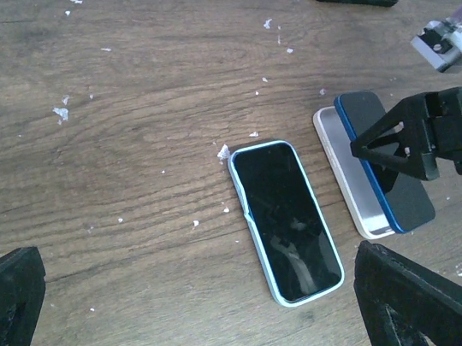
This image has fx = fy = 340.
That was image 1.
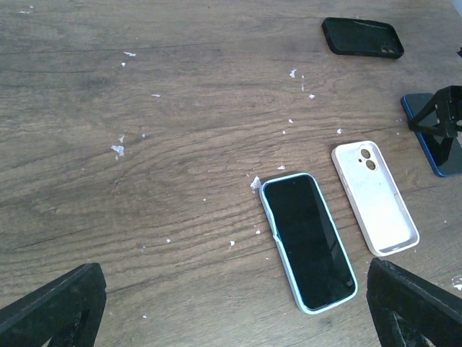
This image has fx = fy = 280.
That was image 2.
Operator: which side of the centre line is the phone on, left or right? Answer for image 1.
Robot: Right.
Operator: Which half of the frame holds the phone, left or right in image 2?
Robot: Right.
